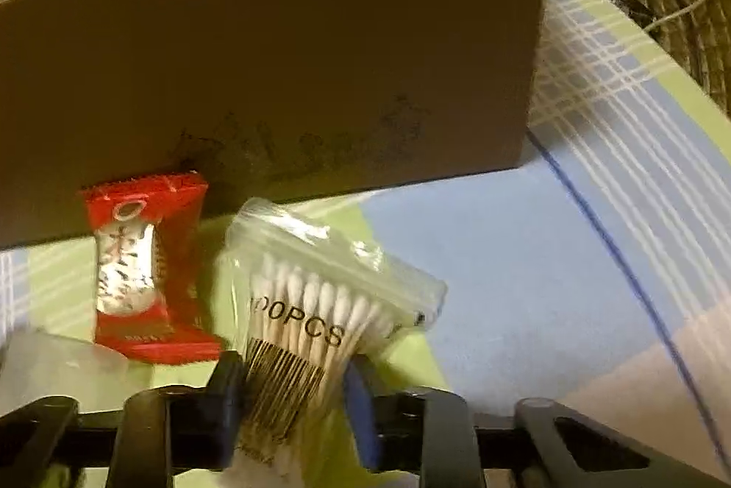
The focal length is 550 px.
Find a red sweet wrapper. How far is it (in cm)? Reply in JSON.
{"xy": [142, 219], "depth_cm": 18.4}
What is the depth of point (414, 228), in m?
0.194
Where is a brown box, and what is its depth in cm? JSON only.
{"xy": [354, 43], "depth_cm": 14.1}
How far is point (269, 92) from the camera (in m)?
0.157
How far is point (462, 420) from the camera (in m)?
0.084
